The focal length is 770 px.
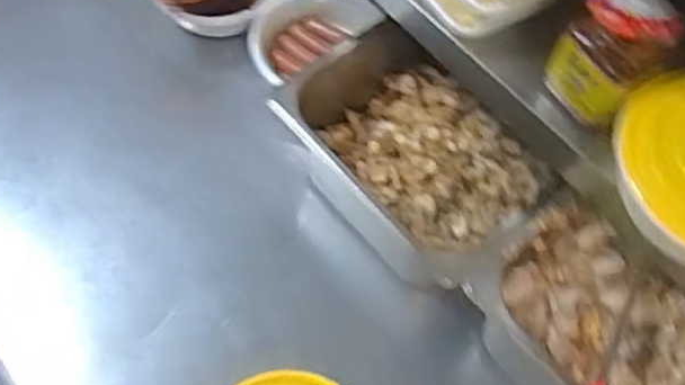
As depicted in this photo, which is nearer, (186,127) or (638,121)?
(638,121)

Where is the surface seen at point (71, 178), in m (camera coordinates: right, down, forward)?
(-0.310, -0.017, 0.863)

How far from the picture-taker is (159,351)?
783 millimetres

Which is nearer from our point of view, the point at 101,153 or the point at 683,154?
the point at 683,154

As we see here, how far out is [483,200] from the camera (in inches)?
33.70

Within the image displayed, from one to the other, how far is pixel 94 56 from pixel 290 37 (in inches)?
10.05

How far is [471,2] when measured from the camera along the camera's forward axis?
2.192ft

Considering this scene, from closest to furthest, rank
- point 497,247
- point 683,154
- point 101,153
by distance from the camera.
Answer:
point 683,154 → point 497,247 → point 101,153

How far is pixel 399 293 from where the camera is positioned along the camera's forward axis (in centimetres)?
83.7

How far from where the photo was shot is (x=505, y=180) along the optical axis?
85.7 centimetres

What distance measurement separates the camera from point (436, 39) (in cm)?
73.7

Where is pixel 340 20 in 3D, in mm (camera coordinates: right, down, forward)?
(-3, -218, 960)

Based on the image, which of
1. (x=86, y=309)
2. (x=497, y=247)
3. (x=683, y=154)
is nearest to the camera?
(x=683, y=154)

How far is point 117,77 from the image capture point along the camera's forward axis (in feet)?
3.162

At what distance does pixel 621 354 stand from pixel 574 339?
55mm

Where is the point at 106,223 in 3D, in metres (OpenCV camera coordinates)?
(-0.260, 0.033, 0.835)

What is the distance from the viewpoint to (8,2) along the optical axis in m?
0.991

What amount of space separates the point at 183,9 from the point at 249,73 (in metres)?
0.120

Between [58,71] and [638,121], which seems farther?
[58,71]

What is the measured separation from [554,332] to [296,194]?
0.322 metres

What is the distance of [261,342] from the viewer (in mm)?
810

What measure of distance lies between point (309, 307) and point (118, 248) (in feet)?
0.704

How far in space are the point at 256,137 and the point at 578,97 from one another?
16.29 inches
